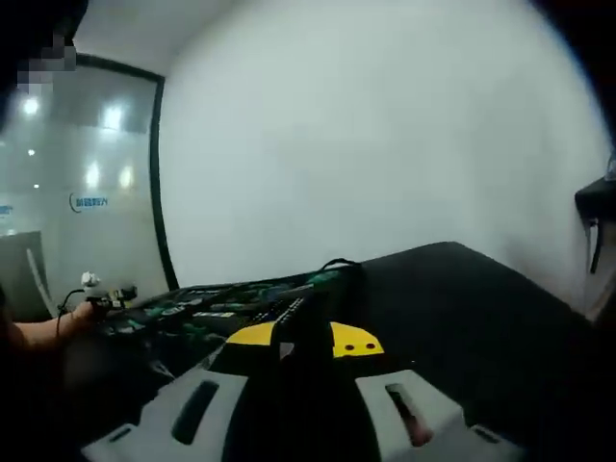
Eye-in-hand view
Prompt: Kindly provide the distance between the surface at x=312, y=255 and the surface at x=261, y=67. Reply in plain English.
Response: The distance is about 30.8 inches.

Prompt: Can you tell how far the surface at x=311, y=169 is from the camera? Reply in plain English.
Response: About 23.5 inches from the camera.

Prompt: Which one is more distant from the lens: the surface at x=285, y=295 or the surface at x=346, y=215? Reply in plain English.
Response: That's the surface at x=346, y=215.

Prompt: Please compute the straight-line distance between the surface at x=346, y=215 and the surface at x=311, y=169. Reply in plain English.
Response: Roughly 6.8 inches.

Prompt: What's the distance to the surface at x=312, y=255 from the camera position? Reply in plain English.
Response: 24.6 inches, roughly.

